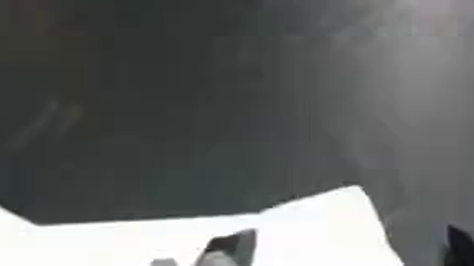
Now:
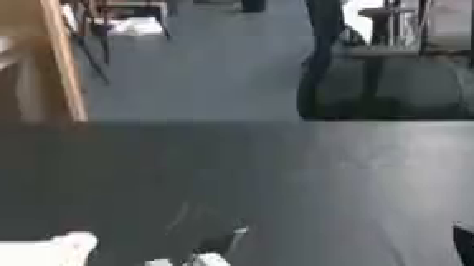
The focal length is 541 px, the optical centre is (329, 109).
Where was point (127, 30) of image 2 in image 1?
out of view
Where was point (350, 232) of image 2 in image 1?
[292, 143]
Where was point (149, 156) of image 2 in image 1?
[22, 29]
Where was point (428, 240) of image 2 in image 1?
[413, 156]
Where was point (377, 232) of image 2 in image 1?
[333, 142]
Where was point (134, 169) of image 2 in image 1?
out of view
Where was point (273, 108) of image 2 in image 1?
out of view
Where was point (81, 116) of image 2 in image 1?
out of view
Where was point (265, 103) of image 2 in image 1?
out of view
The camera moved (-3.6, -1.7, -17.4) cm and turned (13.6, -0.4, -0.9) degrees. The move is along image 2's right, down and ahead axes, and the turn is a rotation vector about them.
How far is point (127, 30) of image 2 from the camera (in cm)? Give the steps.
Match in image 1: out of view, so can't triangulate
Depth: about 460.8 cm
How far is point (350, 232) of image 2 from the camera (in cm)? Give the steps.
Match in image 1: (292, 143)
Lens distortion: small
Corrected for the turn = (292, 143) rotated by (-13.6, 0.4, 0.9) degrees = (293, 276)
Parallax in x = 293 - 350 = -57 px
Pixels from centre = 293 - 329 = -36 px
Depth = (focal length * move right - pixels from centre * move ahead) / parallax = (541 * (-3.6) - (-36) * (-17.4)) / (-57) = (-1947.6 - 626.4) / (-57) = -2574 / (-57) = 45.2 cm
